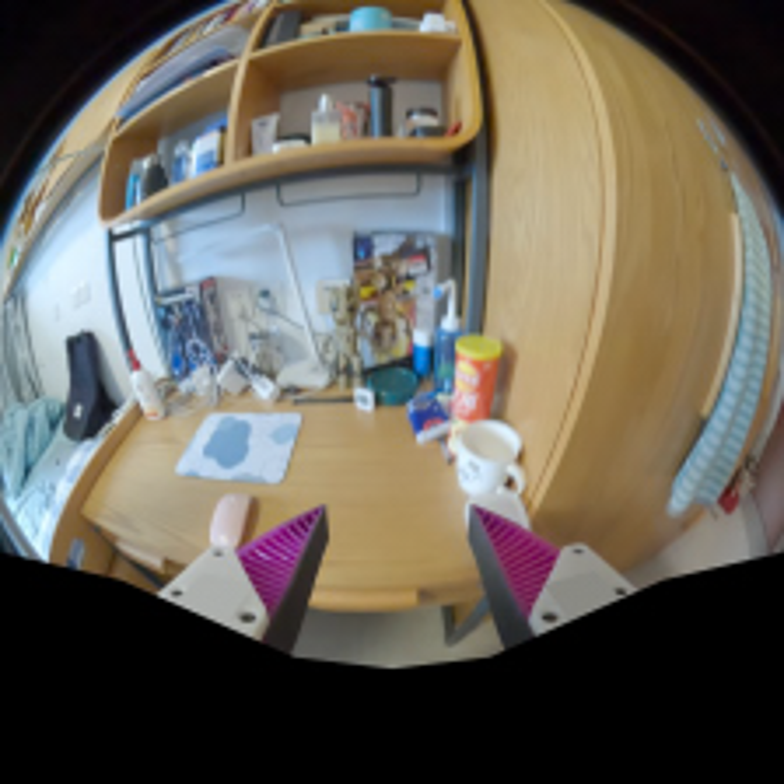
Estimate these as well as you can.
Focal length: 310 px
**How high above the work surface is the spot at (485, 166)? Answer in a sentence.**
Measured up from the work surface, the spot at (485, 166) is at 52.6 centimetres.

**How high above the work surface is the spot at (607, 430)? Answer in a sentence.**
Relative to the work surface, the height of the spot at (607, 430) is 18.6 centimetres.

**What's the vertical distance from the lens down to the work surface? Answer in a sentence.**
The camera is 41.0 centimetres above the work surface.

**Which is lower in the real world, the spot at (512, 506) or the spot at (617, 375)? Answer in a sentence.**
Of the spot at (512, 506) and the spot at (617, 375), the spot at (512, 506) is lower.

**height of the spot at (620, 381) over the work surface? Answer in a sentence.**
Measured up from the work surface, the spot at (620, 381) is at 25.8 centimetres.

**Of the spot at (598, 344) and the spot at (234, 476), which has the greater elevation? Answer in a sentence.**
The one that's higher is the spot at (598, 344).

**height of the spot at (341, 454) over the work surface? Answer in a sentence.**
Measured up from the work surface, the spot at (341, 454) is at 0.0 centimetres.

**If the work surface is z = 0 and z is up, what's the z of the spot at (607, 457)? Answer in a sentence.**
Measured up from the work surface, the spot at (607, 457) is at 13.4 centimetres.

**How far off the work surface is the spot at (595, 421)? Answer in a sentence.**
Measured up from the work surface, the spot at (595, 421) is at 20.4 centimetres.

